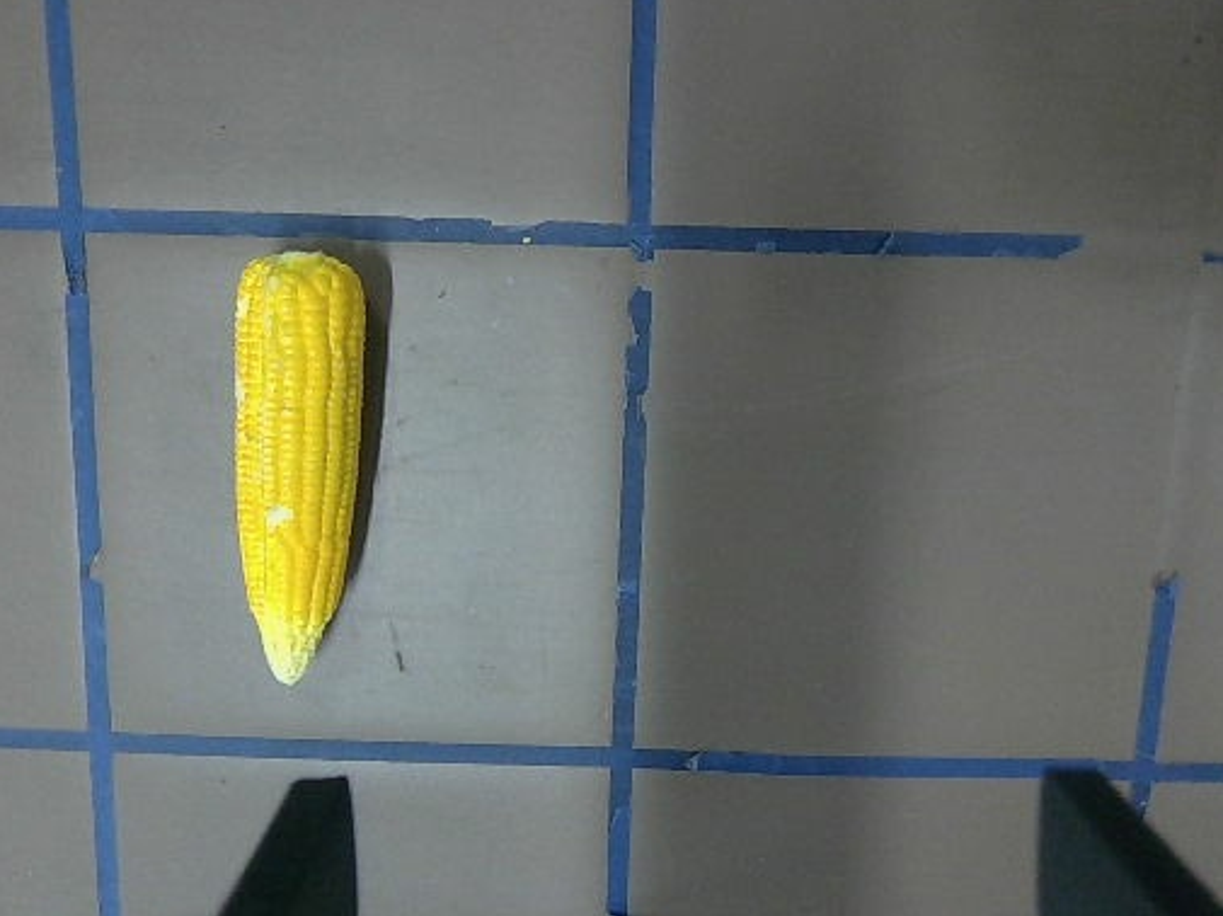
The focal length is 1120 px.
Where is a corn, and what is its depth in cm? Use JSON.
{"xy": [299, 296], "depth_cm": 43.0}
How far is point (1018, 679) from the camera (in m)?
0.51
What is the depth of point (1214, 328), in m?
0.47
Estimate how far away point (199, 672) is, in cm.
50.8
